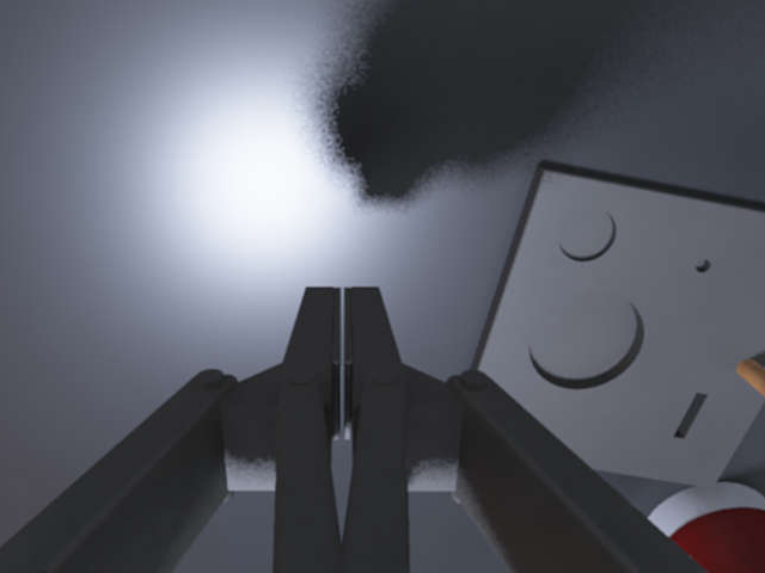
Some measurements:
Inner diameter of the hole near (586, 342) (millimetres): 45
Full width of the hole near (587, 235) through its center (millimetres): 21
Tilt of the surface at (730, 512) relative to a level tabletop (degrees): 89
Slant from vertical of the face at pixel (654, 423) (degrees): 90
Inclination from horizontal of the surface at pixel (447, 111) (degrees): 0
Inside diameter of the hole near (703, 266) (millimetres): 5
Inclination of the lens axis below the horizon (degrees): 66
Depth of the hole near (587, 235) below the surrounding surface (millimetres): 3
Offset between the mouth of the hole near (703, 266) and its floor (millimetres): 4
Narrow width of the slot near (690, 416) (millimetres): 5
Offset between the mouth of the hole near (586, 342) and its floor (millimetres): 6
